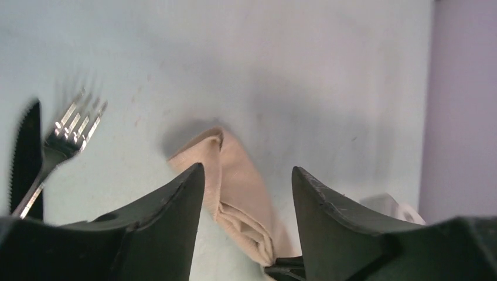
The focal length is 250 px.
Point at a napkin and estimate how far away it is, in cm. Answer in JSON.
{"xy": [237, 202], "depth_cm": 26.8}
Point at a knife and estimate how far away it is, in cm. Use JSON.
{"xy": [28, 158], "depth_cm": 19.5}
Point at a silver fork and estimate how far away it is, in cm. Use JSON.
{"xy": [68, 139], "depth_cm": 21.1}
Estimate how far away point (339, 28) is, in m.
0.440
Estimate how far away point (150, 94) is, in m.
0.250
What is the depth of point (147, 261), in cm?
6.9
